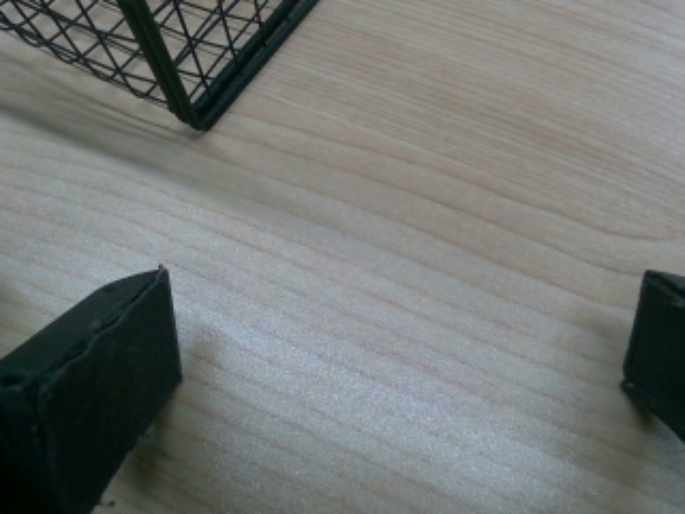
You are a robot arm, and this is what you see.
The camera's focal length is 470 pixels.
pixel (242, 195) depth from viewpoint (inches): 4.6
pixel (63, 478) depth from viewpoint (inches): 2.2
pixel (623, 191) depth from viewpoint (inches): 4.4
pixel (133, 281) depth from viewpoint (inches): 3.0
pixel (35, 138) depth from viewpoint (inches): 5.0
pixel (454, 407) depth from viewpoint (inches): 3.6
